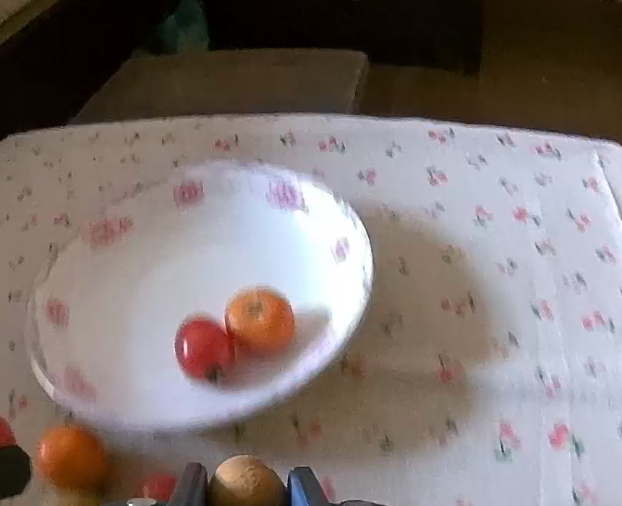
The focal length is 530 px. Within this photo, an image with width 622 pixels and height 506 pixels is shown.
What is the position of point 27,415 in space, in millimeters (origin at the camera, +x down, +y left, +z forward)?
(84, 153, 253)

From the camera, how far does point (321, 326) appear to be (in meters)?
0.266

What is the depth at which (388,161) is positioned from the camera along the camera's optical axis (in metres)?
0.384

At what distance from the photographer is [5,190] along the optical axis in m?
0.416

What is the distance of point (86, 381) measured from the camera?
246 millimetres

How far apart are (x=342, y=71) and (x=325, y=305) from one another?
317mm

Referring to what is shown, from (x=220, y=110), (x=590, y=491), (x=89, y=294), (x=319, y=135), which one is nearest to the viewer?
(x=590, y=491)

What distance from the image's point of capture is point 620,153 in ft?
1.224

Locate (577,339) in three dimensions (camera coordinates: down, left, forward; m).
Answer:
(0.040, -0.144, 0.263)

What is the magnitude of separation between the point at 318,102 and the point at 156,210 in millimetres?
204

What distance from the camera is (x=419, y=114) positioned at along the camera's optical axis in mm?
926

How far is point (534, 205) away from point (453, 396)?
159 mm

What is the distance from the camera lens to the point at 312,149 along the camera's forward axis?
39.9 centimetres

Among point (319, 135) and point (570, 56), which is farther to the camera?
point (570, 56)

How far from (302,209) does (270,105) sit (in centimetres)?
19.1

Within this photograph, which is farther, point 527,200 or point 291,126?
point 291,126

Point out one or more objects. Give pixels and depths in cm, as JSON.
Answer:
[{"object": "brown fruit", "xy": [247, 496], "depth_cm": 12.2}, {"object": "bowl", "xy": [95, 314], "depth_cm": 28.9}]

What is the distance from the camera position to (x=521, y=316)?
0.912 feet
